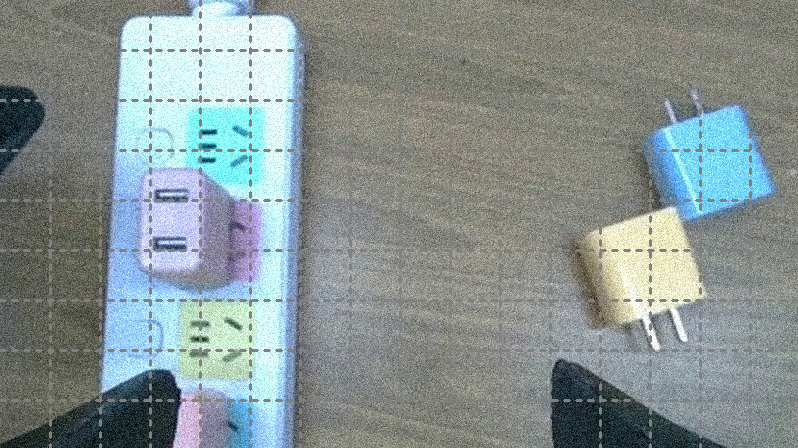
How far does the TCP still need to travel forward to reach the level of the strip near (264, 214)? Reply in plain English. To be level with the strip near (264, 214), the gripper must still advance 143 millimetres.
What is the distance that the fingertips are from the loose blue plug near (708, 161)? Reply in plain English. The distance separating the loose blue plug near (708, 161) from the fingertips is 227 millimetres.
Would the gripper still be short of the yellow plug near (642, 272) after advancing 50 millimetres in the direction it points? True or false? true
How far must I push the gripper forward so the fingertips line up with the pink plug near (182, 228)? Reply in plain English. The along-axis distance from the fingertips to the pink plug near (182, 228) works out to 108 millimetres.
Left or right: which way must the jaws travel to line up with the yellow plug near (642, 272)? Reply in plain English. Measured against the claw, the yellow plug near (642, 272) lies right.
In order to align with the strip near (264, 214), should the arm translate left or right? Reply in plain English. To grasp the strip near (264, 214), the jaws have to slide left.
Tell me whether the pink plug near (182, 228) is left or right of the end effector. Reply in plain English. For alignment with the pink plug near (182, 228), the direction of travel is left.
